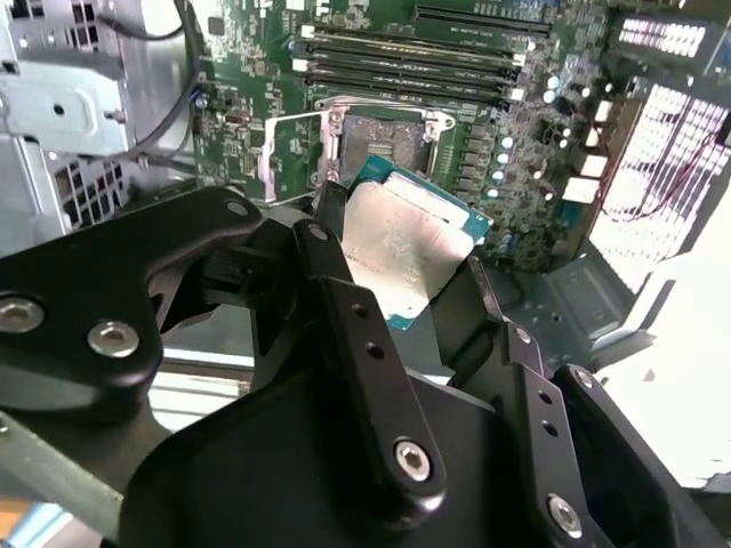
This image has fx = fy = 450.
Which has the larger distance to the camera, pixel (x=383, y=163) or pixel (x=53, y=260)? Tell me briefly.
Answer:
pixel (x=383, y=163)
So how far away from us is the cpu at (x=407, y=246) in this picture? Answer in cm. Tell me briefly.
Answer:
Roughly 14.8 centimeters from the viewpoint.
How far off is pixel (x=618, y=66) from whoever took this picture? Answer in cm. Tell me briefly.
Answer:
It's 30.4 centimeters away.
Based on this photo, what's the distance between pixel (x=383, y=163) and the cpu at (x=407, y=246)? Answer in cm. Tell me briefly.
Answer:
Estimated: 2.8 centimeters.
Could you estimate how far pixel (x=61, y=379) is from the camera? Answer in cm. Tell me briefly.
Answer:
Looks like 5.8 centimeters.
